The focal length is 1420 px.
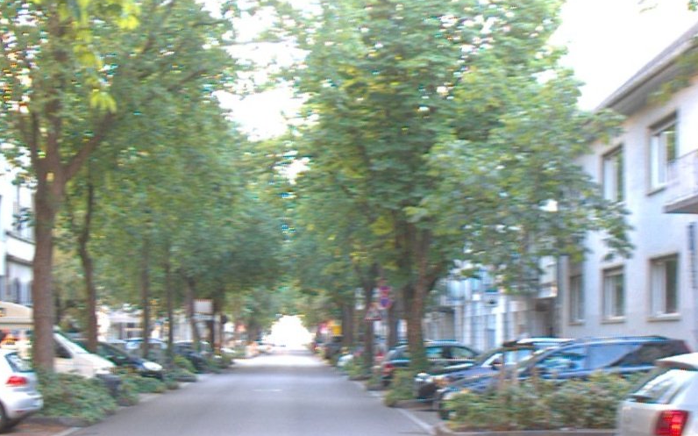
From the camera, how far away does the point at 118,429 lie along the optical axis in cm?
2680

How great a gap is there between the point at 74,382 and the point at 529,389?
11124mm

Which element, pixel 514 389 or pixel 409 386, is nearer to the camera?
pixel 514 389

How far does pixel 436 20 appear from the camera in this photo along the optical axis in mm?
32658

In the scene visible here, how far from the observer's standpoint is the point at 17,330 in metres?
33.2

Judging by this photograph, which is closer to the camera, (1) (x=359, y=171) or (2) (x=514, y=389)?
(2) (x=514, y=389)

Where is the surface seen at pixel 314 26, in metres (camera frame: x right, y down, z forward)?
(-0.71, -3.66, 28.88)

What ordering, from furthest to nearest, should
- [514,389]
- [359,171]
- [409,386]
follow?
1. [359,171]
2. [409,386]
3. [514,389]

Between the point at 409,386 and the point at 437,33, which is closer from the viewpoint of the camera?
the point at 437,33

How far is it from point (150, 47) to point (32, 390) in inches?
303

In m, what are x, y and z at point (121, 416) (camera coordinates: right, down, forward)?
(-5.03, 4.16, 30.94)

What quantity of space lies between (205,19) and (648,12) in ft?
52.8

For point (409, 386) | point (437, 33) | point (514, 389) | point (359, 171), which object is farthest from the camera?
point (359, 171)

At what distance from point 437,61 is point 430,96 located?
2620 mm

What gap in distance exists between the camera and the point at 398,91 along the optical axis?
34.7 m

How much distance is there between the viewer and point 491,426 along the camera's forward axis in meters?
22.1

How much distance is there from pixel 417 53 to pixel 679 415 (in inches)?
909

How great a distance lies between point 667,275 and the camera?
125 feet

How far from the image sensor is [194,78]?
31.0 metres

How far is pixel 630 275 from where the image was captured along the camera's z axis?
38.7 meters

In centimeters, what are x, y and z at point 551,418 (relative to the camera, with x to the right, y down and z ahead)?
(315, 297, 2200)

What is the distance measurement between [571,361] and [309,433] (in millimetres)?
5372

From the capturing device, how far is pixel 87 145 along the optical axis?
30975 mm
